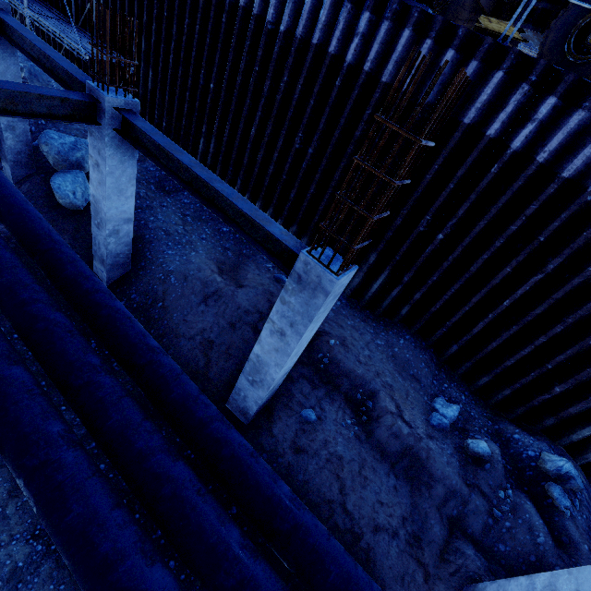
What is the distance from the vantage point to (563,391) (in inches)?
256

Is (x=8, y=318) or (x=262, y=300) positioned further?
(x=262, y=300)

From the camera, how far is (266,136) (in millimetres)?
8484

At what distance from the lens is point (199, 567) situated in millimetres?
3480

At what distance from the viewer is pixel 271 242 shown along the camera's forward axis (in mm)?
4289

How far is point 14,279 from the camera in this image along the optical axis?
501 centimetres

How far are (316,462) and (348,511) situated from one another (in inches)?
37.2

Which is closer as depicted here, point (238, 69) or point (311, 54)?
point (311, 54)

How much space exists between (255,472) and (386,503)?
9.28 ft

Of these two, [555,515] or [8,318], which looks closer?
[8,318]

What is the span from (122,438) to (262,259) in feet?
19.8

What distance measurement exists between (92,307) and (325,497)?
5.40 meters

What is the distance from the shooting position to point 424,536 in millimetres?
5332

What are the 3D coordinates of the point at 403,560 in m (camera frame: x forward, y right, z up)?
(5.08, 1.85, -4.55)

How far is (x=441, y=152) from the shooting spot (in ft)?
20.5

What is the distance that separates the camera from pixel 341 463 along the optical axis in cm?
571

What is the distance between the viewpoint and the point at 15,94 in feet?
14.1

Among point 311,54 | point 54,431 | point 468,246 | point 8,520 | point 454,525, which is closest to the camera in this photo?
point 54,431

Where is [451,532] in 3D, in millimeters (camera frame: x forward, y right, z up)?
(5430, 2859, -4352)

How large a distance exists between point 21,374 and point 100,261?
3793 mm

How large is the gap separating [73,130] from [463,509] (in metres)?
16.0

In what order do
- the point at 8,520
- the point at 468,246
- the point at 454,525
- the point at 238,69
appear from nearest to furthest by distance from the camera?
the point at 8,520
the point at 454,525
the point at 468,246
the point at 238,69

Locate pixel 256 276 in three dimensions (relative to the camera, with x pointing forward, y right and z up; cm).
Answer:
(828, -110, 53)
